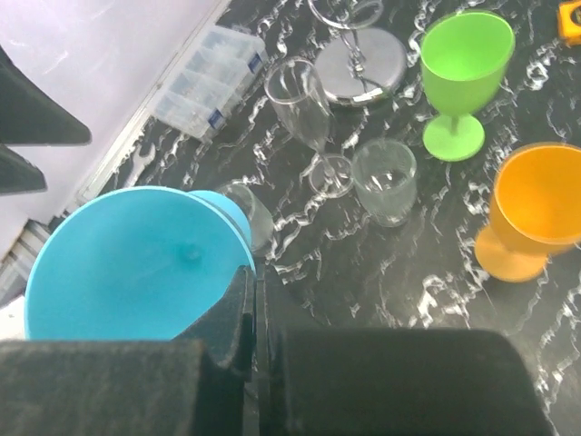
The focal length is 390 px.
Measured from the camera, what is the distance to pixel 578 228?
32.8 cm

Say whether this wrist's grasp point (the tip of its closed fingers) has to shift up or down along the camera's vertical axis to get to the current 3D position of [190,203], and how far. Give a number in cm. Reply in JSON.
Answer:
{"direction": "up", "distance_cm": 2.4}

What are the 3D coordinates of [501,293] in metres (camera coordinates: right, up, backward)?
(0.239, -0.086, -0.462)

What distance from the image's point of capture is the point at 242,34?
0.67m

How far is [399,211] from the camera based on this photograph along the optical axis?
1.551ft

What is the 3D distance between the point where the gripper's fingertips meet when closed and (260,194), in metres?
0.46

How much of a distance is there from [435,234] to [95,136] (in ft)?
2.14

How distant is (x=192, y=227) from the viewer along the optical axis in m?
0.15

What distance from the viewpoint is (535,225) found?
1.204 ft

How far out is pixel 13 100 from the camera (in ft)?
0.95

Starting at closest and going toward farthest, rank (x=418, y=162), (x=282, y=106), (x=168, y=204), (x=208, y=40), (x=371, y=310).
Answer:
(x=168, y=204)
(x=282, y=106)
(x=371, y=310)
(x=418, y=162)
(x=208, y=40)

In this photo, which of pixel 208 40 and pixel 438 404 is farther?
pixel 208 40

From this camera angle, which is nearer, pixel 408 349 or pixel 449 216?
pixel 408 349

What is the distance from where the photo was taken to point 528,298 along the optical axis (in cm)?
45.3

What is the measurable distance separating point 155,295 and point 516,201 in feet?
1.08

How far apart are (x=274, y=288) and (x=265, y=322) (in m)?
0.03

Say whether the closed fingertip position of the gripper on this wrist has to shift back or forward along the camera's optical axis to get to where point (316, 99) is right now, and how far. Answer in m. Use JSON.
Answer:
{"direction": "forward", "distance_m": 0.247}

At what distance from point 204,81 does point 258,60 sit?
9.8 centimetres

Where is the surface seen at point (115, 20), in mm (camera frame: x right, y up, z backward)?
(-324, 366, -706)

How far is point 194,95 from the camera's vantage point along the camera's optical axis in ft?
2.18

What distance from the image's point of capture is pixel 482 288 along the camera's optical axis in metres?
0.47

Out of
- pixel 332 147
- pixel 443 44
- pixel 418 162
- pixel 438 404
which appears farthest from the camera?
pixel 332 147

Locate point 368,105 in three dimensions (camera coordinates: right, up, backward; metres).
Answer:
(0.115, 0.168, -0.602)

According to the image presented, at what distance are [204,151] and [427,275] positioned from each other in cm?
40.1

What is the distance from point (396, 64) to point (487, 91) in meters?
0.21

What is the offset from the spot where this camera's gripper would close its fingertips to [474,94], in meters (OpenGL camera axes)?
(0.202, 0.143, -0.259)

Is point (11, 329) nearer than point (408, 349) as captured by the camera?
No
